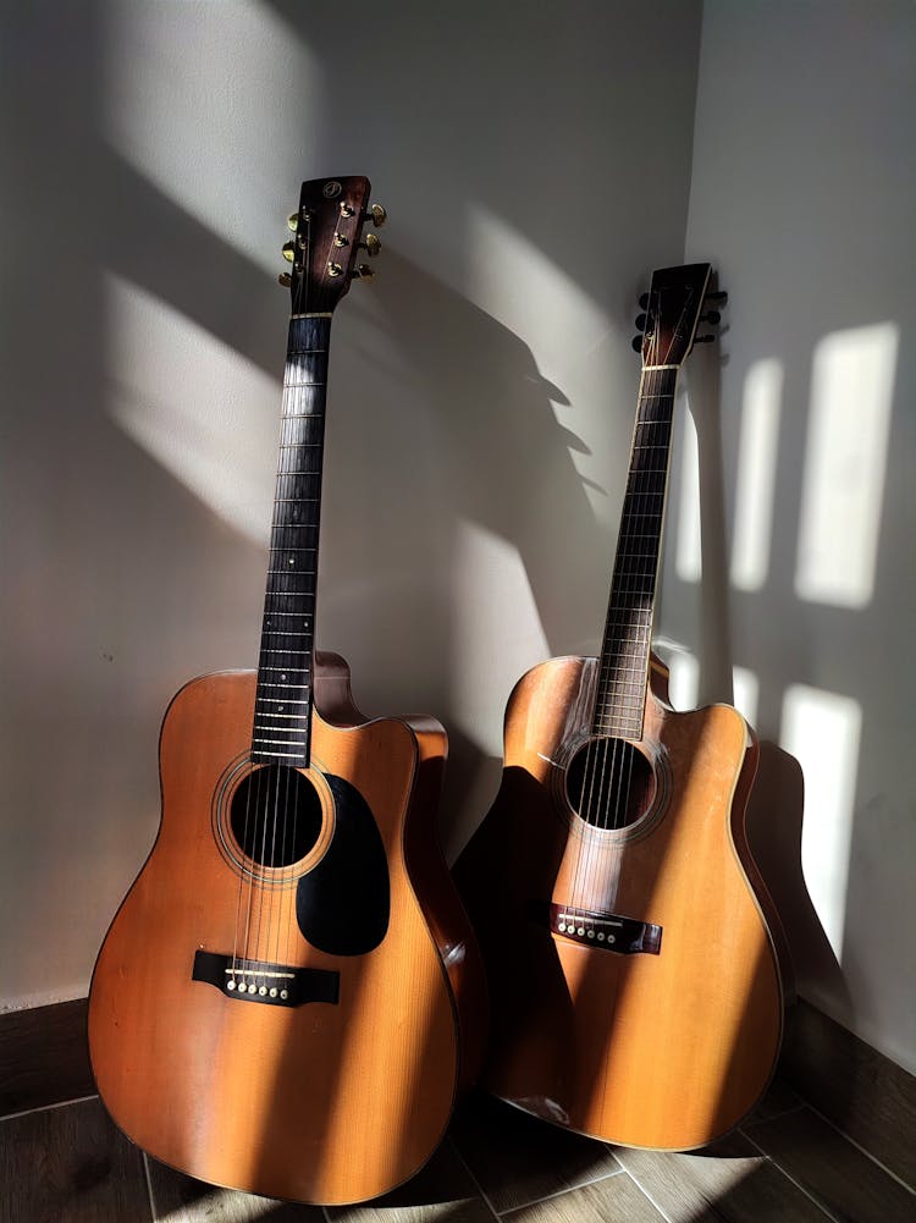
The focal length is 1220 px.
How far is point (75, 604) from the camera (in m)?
1.318
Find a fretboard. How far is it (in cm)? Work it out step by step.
Pixel: (294, 556)
Edges: (280, 763), (309, 318)
Apparent size = √((309 - 280)² + (763 - 318)²) = 446 px
Actual size ≈ 46.0 cm
Distance = focal length × actual size / apparent size = 1220 × 46.0 / 446 = 125.8 cm
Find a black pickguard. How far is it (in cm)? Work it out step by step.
Pixel: (346, 881)
Edges: (340, 954), (353, 787)
Apparent size = √((353 - 340)² + (954 - 787)²) = 168 px
Actual size ≈ 16.8 cm
Distance = focal length × actual size / apparent size = 1220 × 16.8 / 168 = 122.0 cm
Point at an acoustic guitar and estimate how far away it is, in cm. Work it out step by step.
Pixel: (294, 875)
Edges: (280, 1190), (316, 185)
Apparent size = √((316 - 280)² + (1190 - 185)²) = 1006 px
Actual size ≈ 101.1 cm
Distance = focal length × actual size / apparent size = 1220 × 101.1 / 1006 = 122.6 cm
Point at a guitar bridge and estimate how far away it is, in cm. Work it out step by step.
Pixel: (265, 980)
Edges: (193, 969), (338, 991)
Apparent size = √((338 - 193)² + (991 - 969)²) = 147 px
Actual size ≈ 14.6 cm
Distance = focal length × actual size / apparent size = 1220 × 14.6 / 147 = 121.2 cm
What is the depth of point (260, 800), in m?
1.254
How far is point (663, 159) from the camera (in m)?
1.563
